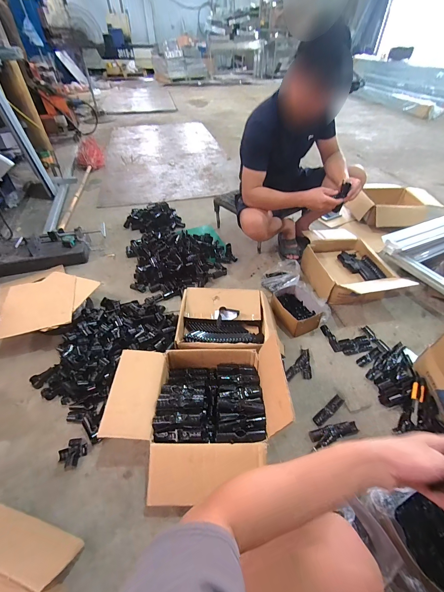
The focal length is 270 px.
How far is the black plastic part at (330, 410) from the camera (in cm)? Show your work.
Opposite edges: (315, 424), (342, 398)
Actual size ≈ 12.5 cm
Size in the image = √((342 − 315)² + (424 − 398)²) = 37 px
Depth = focal length × actual size ÷ size in the image = 270 × 12.5 ÷ 37 = 91.2 cm
